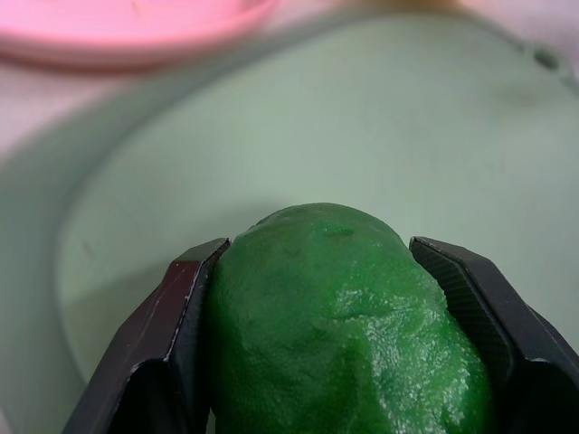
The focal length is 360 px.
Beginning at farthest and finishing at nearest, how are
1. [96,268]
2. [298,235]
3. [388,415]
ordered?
[96,268] → [298,235] → [388,415]

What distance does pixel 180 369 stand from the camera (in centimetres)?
6.0

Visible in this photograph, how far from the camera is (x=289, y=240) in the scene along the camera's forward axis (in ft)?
0.24

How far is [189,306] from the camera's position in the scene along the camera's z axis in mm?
67

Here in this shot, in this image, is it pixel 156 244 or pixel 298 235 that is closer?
pixel 298 235

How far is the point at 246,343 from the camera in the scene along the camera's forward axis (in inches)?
2.47

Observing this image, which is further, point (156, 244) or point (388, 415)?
point (156, 244)

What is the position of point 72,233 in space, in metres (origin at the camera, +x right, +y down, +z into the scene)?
(-0.069, 0.005, 0.113)

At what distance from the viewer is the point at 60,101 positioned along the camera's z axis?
0.14 m

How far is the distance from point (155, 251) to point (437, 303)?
87 millimetres

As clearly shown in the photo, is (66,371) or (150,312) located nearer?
(150,312)

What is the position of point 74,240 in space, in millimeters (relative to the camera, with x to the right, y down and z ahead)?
(-68, 7, 112)

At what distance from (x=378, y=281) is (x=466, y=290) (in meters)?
0.02

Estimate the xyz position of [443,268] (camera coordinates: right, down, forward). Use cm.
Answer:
(3.4, 1.1, 7.9)

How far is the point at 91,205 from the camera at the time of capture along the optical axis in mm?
119

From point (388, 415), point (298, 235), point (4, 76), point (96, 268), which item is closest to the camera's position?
point (388, 415)

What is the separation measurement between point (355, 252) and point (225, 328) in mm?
28

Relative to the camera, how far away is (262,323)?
0.06 meters

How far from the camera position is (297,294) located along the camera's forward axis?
63 mm

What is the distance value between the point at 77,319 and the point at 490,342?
0.10 metres

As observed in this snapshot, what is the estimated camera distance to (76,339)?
0.317 ft

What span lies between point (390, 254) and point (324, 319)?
0.068 ft

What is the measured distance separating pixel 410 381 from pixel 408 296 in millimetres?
14
